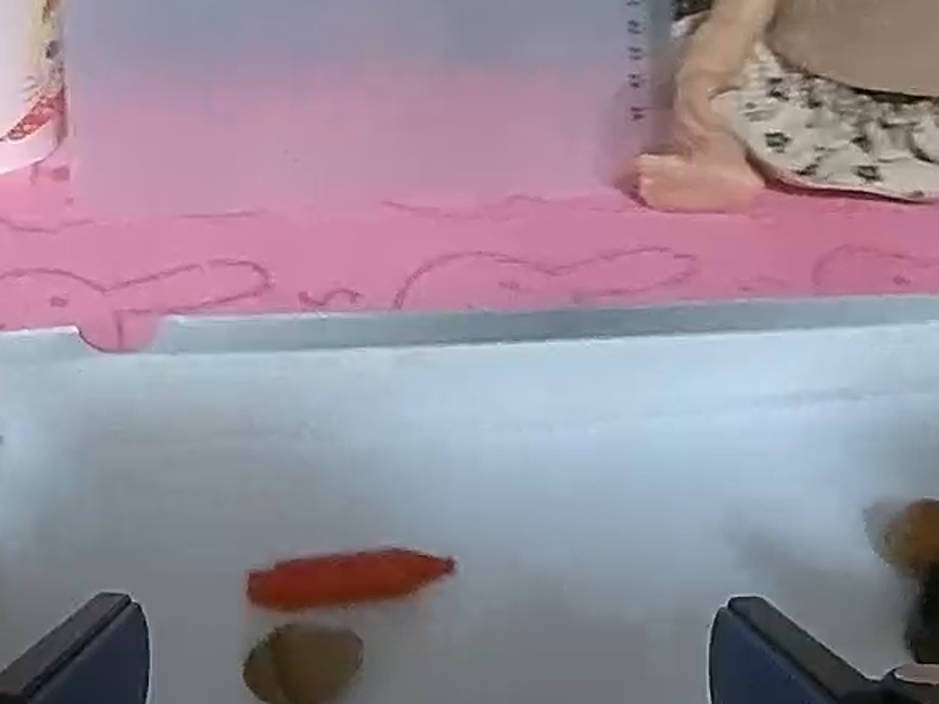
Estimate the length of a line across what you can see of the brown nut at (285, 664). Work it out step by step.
Physical size ≈ 2.3 cm
Endpoints: (243, 659), (359, 675)
Size in the image = √((359 − 243)² + (675 − 659)²) = 117 px
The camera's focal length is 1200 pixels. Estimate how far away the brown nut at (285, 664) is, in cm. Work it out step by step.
Depth = focal length × physical size / size in the image = 1200 × 2.3 / 117 = 23.6 cm
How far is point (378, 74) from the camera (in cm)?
41.7
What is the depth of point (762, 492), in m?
0.297
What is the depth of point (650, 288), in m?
0.385
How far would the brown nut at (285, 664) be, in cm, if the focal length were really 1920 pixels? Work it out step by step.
Depth = focal length × physical size / size in the image = 1920 × 2.3 / 117 = 37.7 cm
